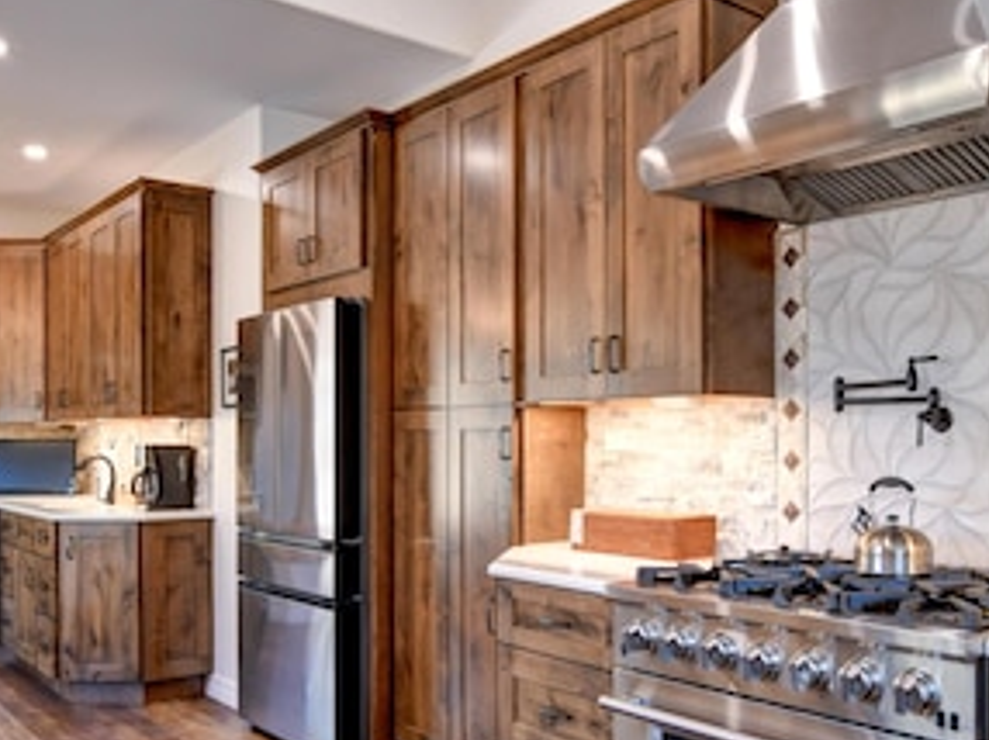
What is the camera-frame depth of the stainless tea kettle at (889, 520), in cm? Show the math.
Opposite edges: (893, 475), (893, 576)
Actual size across the view ≈ 24.2 cm
Size in the image = 576 - 475 = 101 px
Focal length ≈ 1030 px
Distance = focal length * actual size / size in the image = 1030 * 24.2 / 101 = 246.8 cm
